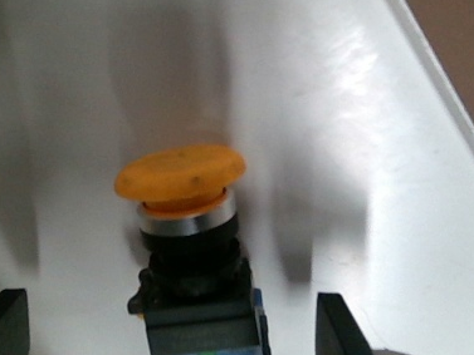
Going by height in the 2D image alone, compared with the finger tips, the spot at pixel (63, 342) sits lower.
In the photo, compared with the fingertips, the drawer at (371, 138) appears higher.
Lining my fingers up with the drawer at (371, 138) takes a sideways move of 6.4 cm to the right.
